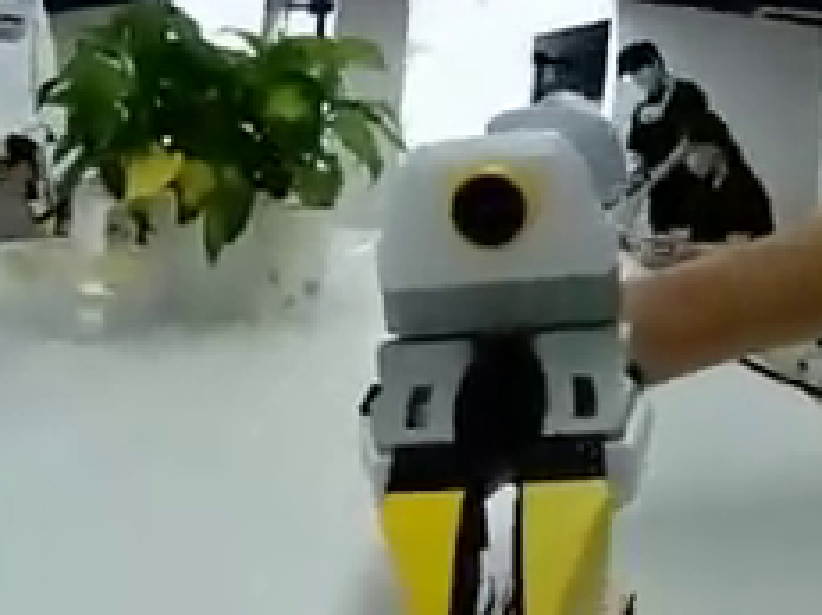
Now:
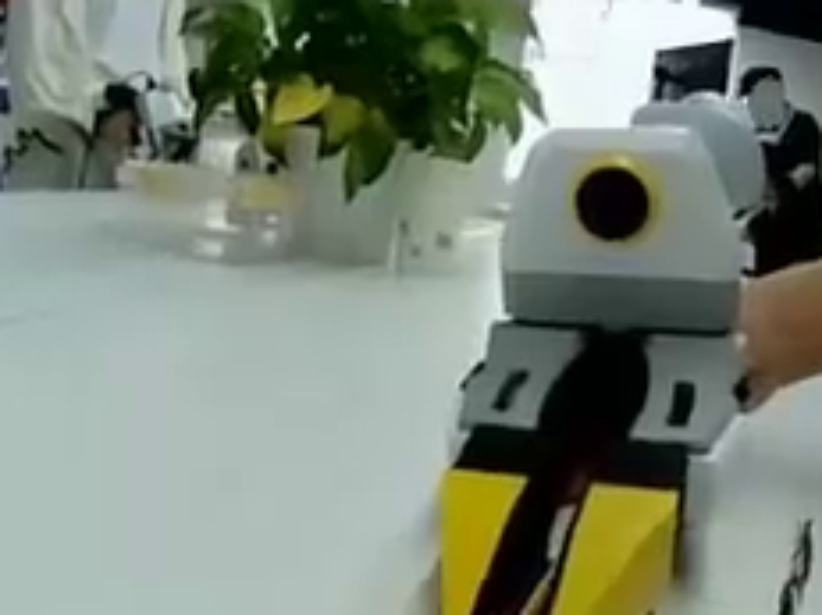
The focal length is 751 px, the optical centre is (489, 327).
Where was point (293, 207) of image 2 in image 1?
[159, 277]
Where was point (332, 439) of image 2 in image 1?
[187, 553]
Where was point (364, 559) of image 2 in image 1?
out of view
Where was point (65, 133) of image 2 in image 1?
out of view
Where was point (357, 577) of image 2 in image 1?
out of view
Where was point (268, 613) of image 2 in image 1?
out of view
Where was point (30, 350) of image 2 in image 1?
out of view
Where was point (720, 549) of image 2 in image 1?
out of view
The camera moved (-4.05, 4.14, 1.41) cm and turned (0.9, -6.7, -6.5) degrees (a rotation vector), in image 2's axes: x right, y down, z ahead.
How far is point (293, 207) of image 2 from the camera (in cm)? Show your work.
Match in image 1: (159, 277)
Lens distortion: too large to triangulate
Depth ~ 69.1 cm
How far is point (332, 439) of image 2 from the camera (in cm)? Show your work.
Match in image 1: (187, 553)
Lens distortion: too large to triangulate
Depth ~ 27.2 cm
